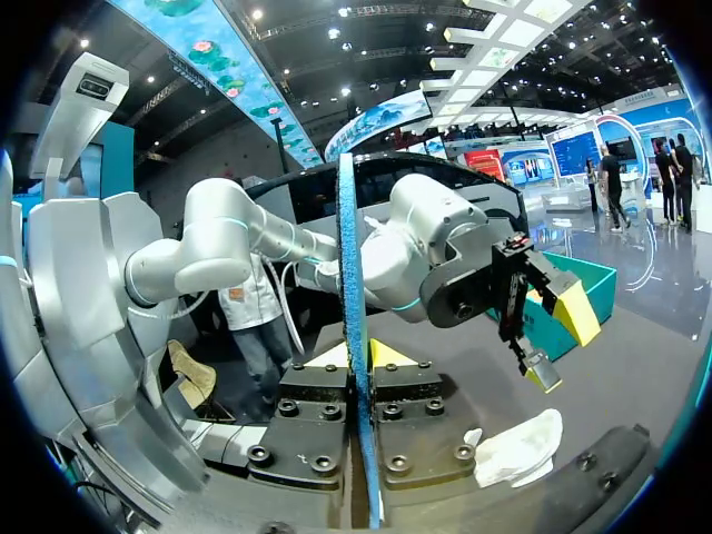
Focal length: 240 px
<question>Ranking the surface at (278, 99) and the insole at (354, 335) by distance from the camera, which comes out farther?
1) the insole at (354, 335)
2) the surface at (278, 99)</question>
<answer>2) the surface at (278, 99)</answer>
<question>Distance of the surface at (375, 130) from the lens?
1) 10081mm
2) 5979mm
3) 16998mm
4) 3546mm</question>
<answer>2) 5979mm</answer>
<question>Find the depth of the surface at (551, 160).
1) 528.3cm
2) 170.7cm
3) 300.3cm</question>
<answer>1) 528.3cm</answer>
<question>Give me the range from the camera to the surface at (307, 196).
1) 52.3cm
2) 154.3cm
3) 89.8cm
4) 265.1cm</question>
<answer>4) 265.1cm</answer>
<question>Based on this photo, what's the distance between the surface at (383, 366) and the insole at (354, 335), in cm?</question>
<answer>1.8cm</answer>
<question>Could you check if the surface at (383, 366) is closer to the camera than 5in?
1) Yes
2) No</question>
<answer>1) Yes</answer>
